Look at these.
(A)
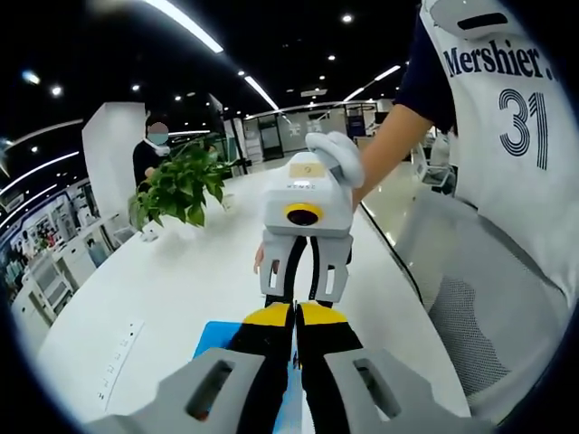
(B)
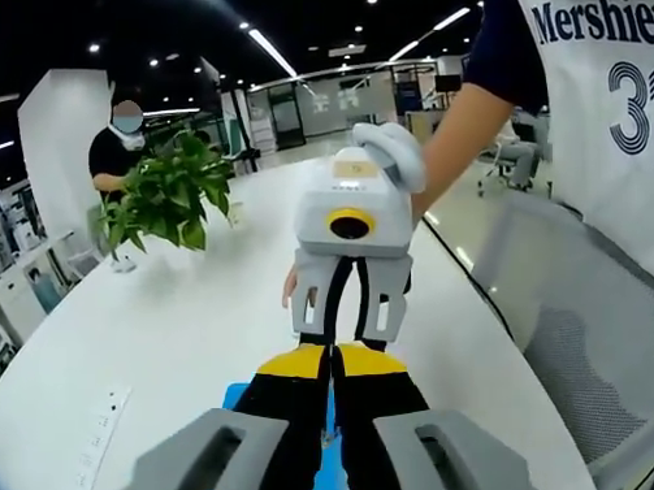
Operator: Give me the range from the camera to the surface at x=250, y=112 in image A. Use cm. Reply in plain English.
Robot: Its depth is about 482.0 cm.
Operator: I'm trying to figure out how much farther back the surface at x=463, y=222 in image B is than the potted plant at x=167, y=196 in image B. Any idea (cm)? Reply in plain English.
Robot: Around 171.7 cm deeper.
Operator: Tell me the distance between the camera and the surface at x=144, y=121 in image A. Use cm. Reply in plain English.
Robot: Somewhere near 234.2 cm.
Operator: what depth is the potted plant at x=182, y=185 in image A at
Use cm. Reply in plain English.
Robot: Roughly 50.5 cm from the viewpoint.
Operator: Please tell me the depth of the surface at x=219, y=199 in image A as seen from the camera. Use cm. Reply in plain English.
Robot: It's roughly 67.1 cm from the lens.
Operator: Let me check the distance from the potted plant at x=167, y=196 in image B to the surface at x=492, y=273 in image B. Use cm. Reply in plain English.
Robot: The distance is about 63.5 cm.
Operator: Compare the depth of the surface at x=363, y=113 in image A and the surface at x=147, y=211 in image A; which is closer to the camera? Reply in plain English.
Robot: The surface at x=147, y=211 in image A is in front.
